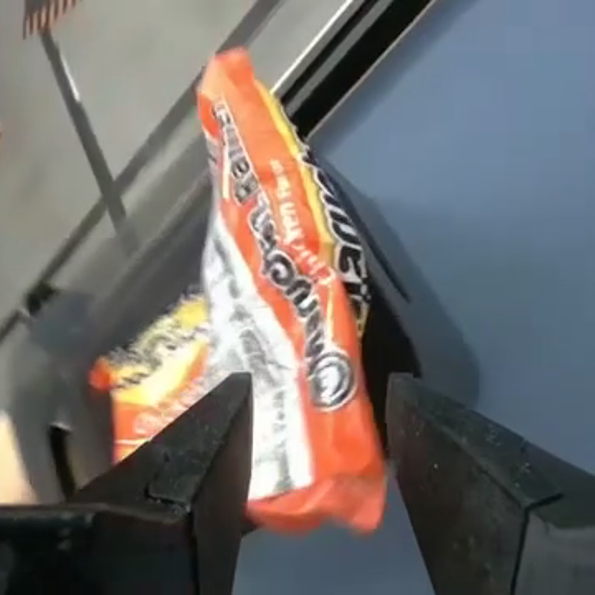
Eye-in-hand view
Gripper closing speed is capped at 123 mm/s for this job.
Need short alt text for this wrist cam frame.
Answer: Ramen packets near black gripper jaws
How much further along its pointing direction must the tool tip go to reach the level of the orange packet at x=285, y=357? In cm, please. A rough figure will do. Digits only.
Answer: 3
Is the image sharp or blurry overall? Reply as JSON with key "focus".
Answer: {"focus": "blurry"}
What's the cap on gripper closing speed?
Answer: The gripper closing speed is capped at 123 mm/s.
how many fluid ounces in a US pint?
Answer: 16 US fluid ounces
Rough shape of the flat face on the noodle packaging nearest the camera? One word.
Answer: Rectangular
